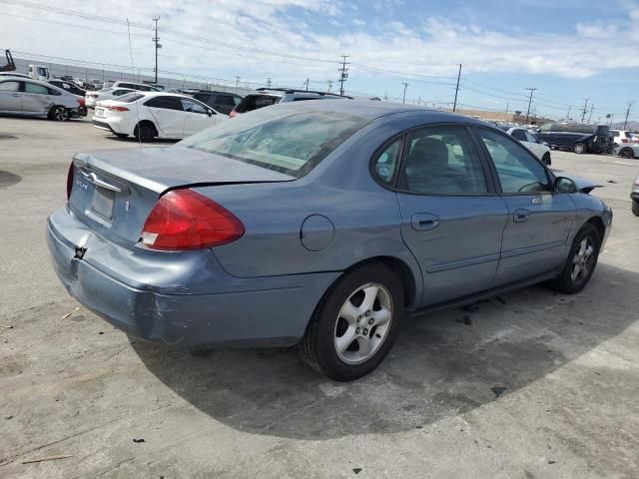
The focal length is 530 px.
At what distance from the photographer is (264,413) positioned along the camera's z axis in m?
2.73

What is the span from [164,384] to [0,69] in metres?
44.2

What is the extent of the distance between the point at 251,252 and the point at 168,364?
3.66 ft

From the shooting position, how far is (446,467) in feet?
7.93

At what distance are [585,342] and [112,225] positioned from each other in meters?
3.36

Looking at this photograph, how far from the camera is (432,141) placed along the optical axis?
3457 mm

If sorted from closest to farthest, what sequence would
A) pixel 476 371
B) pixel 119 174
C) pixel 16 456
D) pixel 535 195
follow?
pixel 16 456
pixel 119 174
pixel 476 371
pixel 535 195

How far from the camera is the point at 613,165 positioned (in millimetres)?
24344

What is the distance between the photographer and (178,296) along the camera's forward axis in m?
2.35

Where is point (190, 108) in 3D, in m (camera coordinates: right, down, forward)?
(-3.96, -4.03, 16.28)

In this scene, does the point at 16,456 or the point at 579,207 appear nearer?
the point at 16,456

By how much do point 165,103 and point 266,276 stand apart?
14.6m

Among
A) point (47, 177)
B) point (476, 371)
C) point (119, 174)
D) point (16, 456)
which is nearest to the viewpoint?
point (16, 456)

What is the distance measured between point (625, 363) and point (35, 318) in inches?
158

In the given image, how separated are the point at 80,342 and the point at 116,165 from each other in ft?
3.96

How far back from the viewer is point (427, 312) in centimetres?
342

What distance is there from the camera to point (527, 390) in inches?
124

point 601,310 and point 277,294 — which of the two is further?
point 601,310

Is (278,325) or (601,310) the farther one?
(601,310)

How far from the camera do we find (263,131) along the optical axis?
3.41 m

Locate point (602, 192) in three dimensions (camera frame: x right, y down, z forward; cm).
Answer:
(725, -121, 1360)

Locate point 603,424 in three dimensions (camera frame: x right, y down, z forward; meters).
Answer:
(1.53, 1.00, 2.87)

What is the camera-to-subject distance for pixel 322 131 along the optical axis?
3160 millimetres
